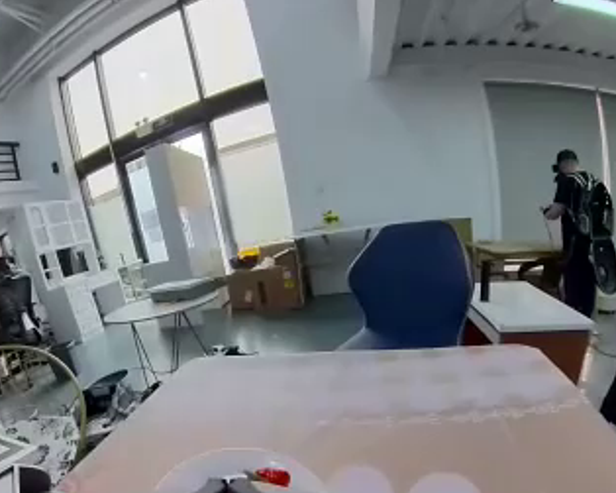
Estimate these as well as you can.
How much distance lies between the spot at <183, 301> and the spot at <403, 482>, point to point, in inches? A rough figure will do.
Around 42 inches.
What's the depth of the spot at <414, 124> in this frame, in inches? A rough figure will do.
134 inches, roughly.
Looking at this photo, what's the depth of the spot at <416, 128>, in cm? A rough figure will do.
340 centimeters, roughly.
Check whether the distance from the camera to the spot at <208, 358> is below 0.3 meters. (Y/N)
N
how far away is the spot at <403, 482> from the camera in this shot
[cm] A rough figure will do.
Somewhere near 22 centimeters.
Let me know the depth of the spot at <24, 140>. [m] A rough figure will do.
Around 3.89 meters.
